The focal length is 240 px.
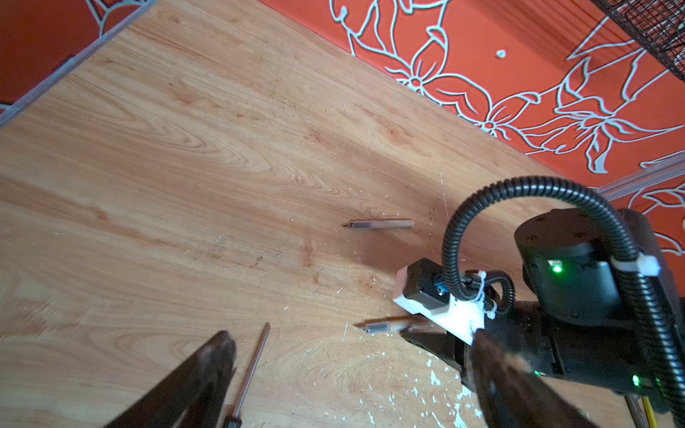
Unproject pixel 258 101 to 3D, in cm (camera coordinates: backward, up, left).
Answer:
(-37.4, 15.2, 14.0)

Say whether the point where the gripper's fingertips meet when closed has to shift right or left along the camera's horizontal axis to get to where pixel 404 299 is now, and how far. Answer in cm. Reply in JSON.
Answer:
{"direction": "right", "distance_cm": 4.9}

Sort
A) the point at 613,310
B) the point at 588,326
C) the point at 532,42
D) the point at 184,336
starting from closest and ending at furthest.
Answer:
the point at 613,310
the point at 588,326
the point at 184,336
the point at 532,42

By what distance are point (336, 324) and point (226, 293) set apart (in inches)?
5.03

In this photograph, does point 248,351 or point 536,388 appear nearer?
point 536,388

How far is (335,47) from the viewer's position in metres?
0.509

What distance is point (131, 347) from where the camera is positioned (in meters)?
0.211

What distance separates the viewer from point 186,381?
0.074m

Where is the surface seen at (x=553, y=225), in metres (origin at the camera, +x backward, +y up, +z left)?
(-0.183, -0.014, -0.156)

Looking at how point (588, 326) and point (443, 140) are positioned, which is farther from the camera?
point (443, 140)

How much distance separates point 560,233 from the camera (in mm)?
171

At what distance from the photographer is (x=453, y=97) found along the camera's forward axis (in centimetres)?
59.7

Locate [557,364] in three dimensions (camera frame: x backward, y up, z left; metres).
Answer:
(-0.191, -0.118, -0.167)

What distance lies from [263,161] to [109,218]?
169 millimetres

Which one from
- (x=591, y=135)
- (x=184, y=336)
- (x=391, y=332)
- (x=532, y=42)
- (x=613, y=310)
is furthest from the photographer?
(x=591, y=135)

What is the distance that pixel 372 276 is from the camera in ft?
1.080

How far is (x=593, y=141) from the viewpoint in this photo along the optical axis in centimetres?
62.6

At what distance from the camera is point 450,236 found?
15.2cm

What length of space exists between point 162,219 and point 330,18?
480 mm

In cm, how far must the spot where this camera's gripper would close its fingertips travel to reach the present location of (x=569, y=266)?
16.0

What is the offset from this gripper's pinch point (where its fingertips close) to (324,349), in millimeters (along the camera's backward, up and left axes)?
(-176, -100, 26)

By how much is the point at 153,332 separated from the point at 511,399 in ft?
0.911

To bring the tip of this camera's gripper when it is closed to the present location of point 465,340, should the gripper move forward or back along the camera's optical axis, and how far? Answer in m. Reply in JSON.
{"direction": "forward", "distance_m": 0.117}

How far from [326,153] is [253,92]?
0.469ft

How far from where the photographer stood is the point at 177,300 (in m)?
0.236

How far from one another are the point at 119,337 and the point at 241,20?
0.473 m

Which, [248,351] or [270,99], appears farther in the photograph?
[270,99]
